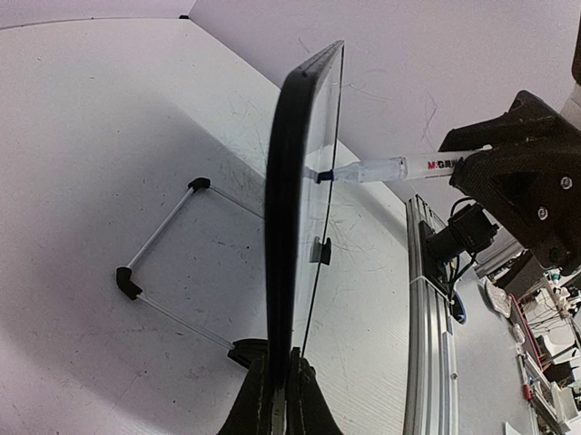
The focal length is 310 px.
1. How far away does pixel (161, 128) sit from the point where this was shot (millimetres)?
341 millimetres
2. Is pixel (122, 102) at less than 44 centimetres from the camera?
yep
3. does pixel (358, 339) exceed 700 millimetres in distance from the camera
nope
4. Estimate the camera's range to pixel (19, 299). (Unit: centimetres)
14.4 centimetres
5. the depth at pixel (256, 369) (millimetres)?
83 millimetres
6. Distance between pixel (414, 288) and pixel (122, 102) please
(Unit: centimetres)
51.2 centimetres
